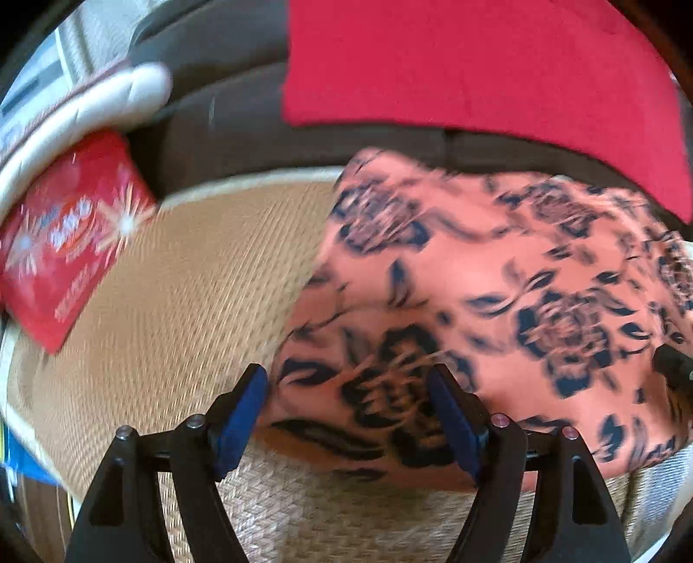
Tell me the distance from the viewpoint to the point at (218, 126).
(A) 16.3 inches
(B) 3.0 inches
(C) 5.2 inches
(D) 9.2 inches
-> (A)
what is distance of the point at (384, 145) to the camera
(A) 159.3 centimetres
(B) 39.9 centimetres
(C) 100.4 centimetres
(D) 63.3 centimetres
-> (B)
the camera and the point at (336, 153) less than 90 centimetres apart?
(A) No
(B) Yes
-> (B)
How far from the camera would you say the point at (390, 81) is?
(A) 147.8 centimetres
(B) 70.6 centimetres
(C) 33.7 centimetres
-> (C)
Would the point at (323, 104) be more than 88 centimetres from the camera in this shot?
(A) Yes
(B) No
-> (B)
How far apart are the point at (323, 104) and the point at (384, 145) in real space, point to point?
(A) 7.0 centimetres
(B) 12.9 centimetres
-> (B)
